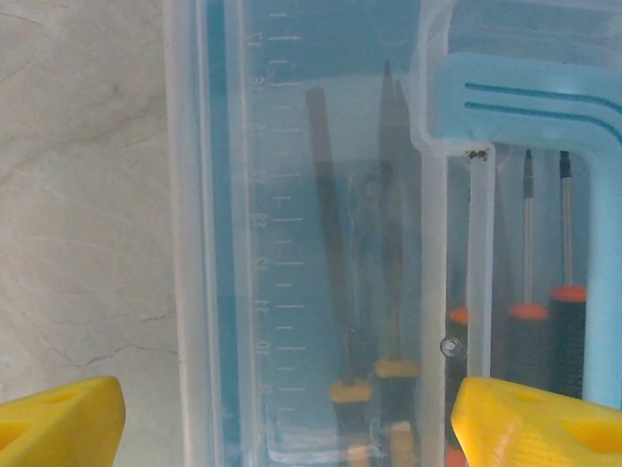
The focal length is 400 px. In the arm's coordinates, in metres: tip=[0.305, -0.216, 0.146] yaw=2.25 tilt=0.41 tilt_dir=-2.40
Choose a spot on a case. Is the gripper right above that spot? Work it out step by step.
Case: pixel (305, 205)
Spot straight below the gripper: (296, 301)
Error right in the picture ≈ 0.005 m
Error up in the picture ≈ 0.052 m
Picture right, in the arm's axes = (cos(yaw), sin(yaw)) = (cos(2.25), sin(2.25)) = (-0.628, 0.778)
Picture up, in the arm's axes = (-sin(yaw), cos(yaw)) = (-0.778, -0.628)
Move = error right × picture right + error up × picture up = 0.005 × (-0.628, 0.778) + 0.052 × (-0.778, -0.628) = (-0.044, -0.029) m
Goal = tip + move = (0.305, -0.216) + (-0.044, -0.029) = (0.261, -0.245) m
Distance to move = √((-0.044)² + (-0.029)²) = 0.053 m
Lined up (within 0.02 m)? 0.053 ≥ 0.02, so no
